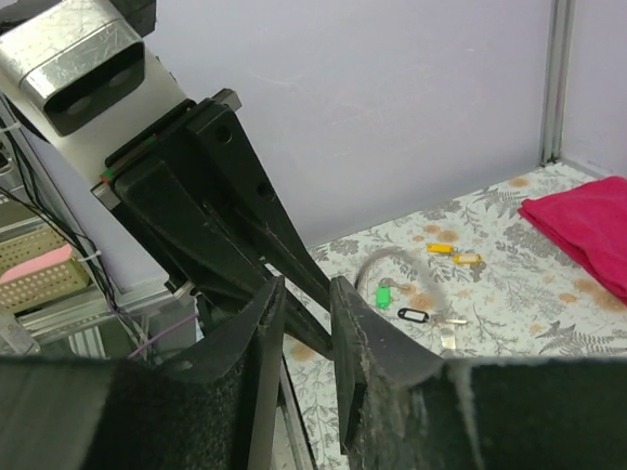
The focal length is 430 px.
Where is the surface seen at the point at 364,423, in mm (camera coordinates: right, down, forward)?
(6, 24, 54)

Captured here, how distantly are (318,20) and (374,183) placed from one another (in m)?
0.344

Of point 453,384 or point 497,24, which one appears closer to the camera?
point 453,384

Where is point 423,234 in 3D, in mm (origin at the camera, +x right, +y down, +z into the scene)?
(213, -1, 822)

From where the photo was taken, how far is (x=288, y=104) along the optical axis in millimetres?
782

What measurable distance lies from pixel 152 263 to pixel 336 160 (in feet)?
1.424

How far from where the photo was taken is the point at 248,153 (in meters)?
0.193

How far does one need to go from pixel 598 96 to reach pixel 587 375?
0.993m

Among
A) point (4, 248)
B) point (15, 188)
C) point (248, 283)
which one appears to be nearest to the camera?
point (248, 283)

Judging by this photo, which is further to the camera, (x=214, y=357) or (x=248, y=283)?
(x=248, y=283)

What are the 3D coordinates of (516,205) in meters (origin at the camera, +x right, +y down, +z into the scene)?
(0.399, -0.059, 0.835)

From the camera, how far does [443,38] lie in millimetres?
796

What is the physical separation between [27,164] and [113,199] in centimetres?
64.3

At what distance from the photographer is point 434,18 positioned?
77.4 cm

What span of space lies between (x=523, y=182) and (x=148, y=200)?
2.922ft

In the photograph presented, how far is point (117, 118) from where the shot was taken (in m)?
0.177

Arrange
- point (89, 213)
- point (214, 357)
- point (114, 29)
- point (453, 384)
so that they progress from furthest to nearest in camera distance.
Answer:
1. point (89, 213)
2. point (114, 29)
3. point (214, 357)
4. point (453, 384)

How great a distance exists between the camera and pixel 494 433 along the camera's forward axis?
0.102 ft

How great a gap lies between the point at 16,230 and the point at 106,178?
3.877 feet

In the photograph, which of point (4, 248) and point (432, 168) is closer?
point (432, 168)

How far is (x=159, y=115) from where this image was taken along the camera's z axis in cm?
18.9

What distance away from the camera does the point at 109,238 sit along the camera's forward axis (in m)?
0.821

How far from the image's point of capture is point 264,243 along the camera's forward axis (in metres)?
0.208
